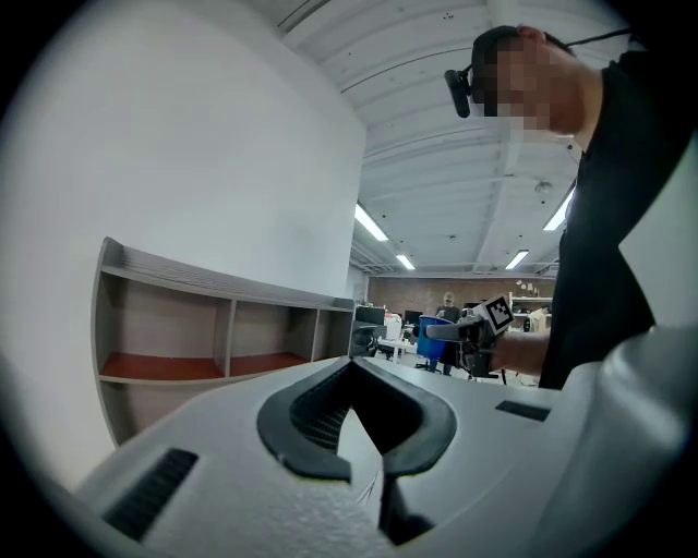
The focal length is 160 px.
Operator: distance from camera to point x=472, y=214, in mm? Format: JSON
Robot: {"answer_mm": 2196}
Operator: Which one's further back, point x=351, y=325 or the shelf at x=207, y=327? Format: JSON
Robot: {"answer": "point x=351, y=325"}
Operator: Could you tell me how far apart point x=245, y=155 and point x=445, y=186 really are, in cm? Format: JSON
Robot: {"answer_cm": 227.5}
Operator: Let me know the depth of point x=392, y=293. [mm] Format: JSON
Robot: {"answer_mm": 4822}
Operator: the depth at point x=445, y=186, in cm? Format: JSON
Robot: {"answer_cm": 184.1}
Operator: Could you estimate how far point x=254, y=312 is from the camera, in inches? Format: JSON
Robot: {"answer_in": 20.9}
